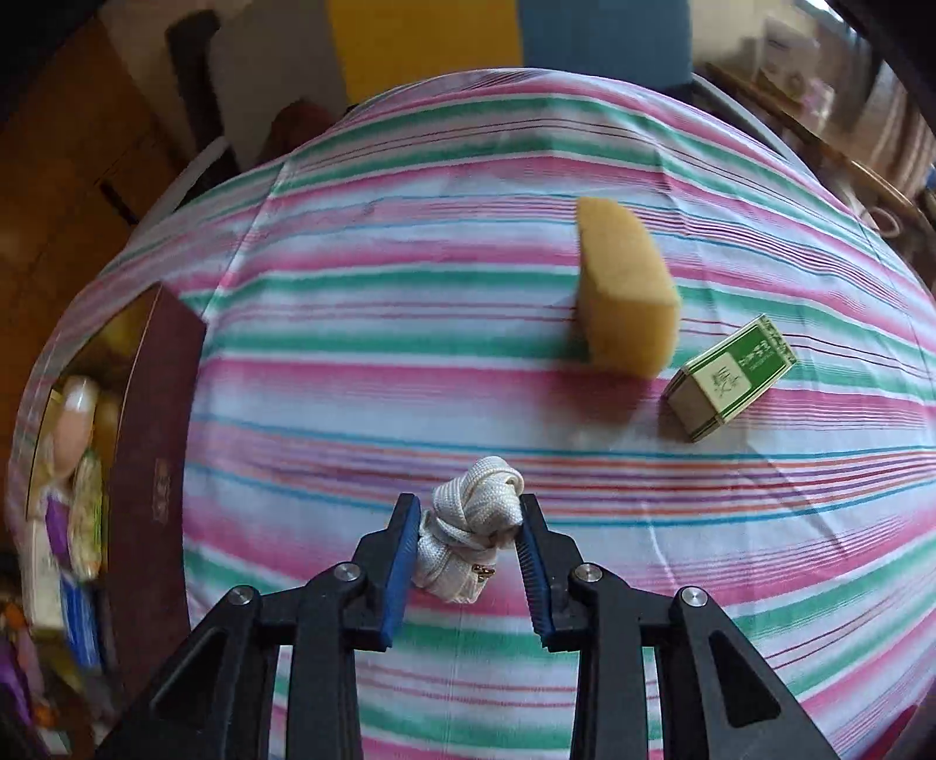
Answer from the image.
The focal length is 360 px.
Operator: If a finger tracing straight across the picture must touch the knotted white strap @ (x=474, y=515) before the yellow sponge @ (x=626, y=293), does it start from the left or right?
Robot: left
Operator: If paint floods the photo upward from the bottom, does the yellow sponge @ (x=626, y=293) stay clear of it longer than the knotted white strap @ (x=474, y=515)?
Robot: yes
Operator: If detections are sorted by top-left-origin y in descending order, which comes first, the knotted white strap @ (x=474, y=515) or the yellow sponge @ (x=626, y=293)?
Robot: the knotted white strap
Operator: Suppose a straight sweep across the picture passes the yellow sponge @ (x=626, y=293) and then the knotted white strap @ (x=474, y=515). Does it end on the left or right side?
Robot: left
